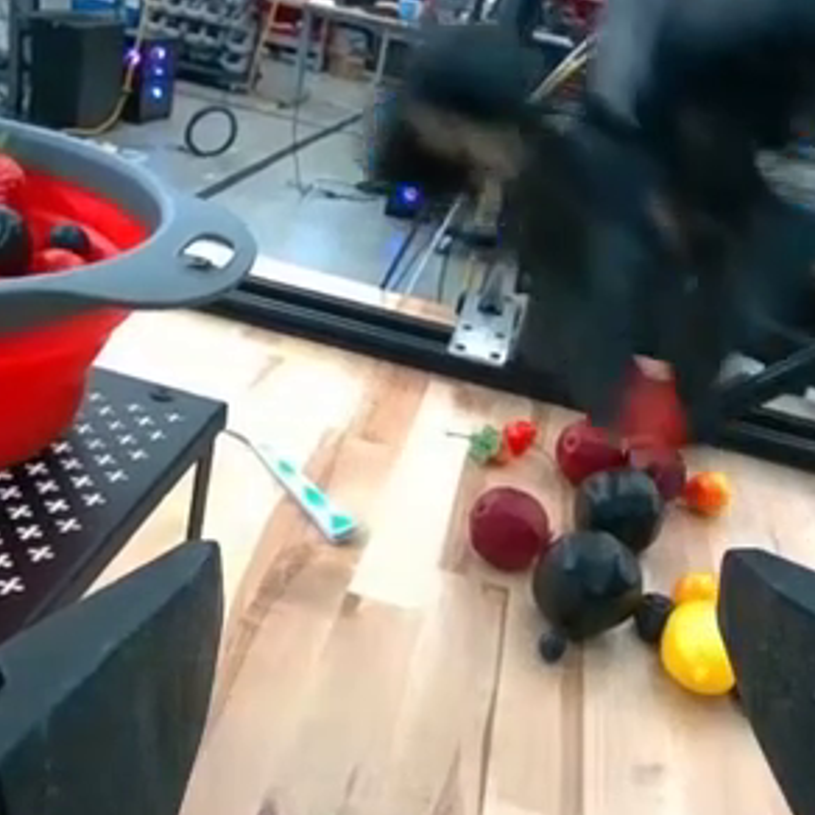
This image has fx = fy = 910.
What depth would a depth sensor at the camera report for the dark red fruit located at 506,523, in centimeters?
53.1
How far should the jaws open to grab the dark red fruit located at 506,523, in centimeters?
4.6
